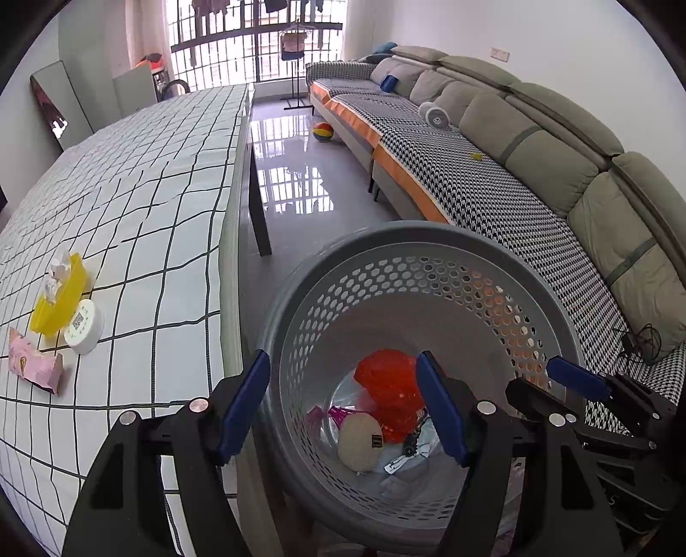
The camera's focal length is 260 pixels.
closer to camera: the houndstooth-covered sofa at (493, 180) or the coloured ball at (323, 132)? houndstooth-covered sofa
For this image, determine the depth of the grey perforated basket at (433, 240). (Unit: inches) Number only. 9.2
The red plastic bag at (392, 392) is it farther from camera than the checked table at (129, 214)? Write 1 for yes and 0 for no. 1
Find the distance between the cream fluffy puff at (358, 441) and the camera. (Unit: inches) Number only. 10.9
Estimate the distance that separates the coloured ball at (323, 132) and the red plastic bag at (392, 392). (Unit: inches) Number only. 80.8
